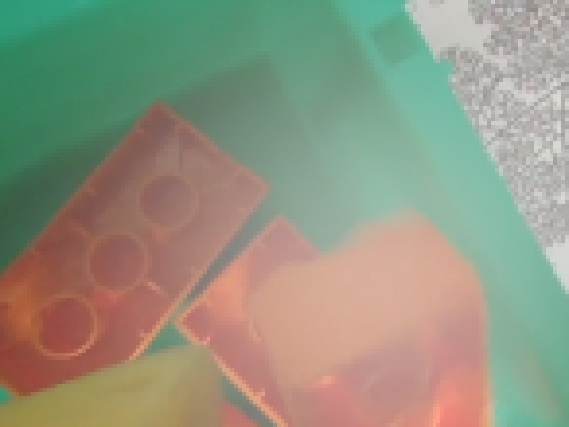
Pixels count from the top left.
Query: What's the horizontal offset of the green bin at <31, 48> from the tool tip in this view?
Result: 5.5 cm to the left
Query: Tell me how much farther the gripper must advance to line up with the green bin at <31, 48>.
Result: 2.7 cm
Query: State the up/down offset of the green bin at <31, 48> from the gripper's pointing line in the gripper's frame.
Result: 3.7 cm up
